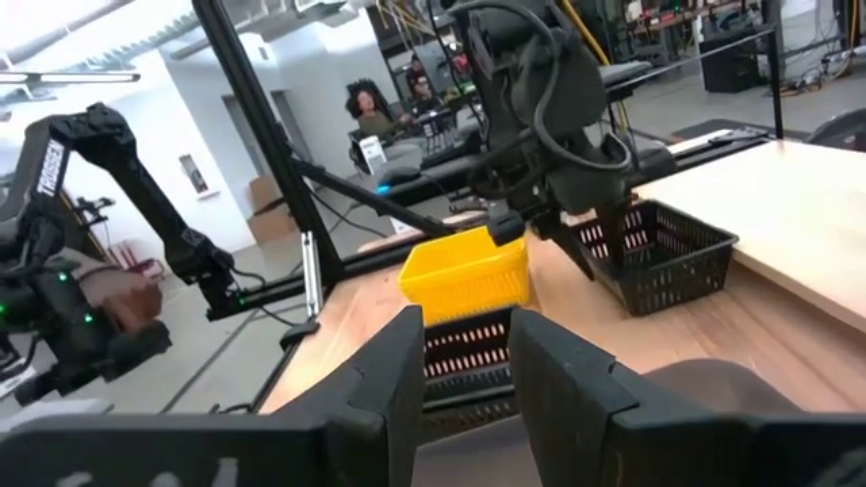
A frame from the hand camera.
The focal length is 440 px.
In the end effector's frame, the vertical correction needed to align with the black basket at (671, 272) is 10.2 centimetres down.
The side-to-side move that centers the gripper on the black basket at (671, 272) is 20.5 centimetres right.
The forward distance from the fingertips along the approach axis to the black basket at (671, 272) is 26.0 centimetres.
